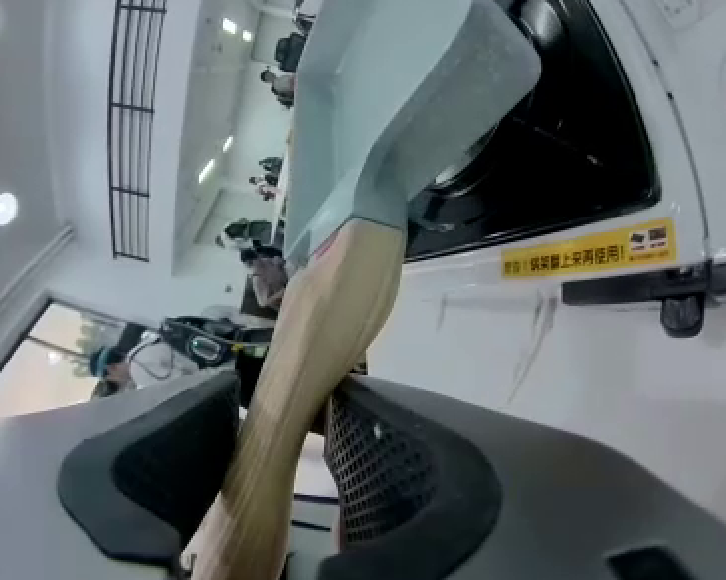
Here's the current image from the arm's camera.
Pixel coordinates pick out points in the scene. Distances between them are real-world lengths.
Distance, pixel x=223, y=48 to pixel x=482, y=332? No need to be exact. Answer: Close to 4.9 m.
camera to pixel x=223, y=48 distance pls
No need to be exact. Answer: It's roughly 3.1 m from the lens.
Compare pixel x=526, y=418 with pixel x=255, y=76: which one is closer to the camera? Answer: The closer one is pixel x=526, y=418.
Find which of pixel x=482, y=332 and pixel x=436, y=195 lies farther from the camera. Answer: Pixel x=482, y=332 is more distant.
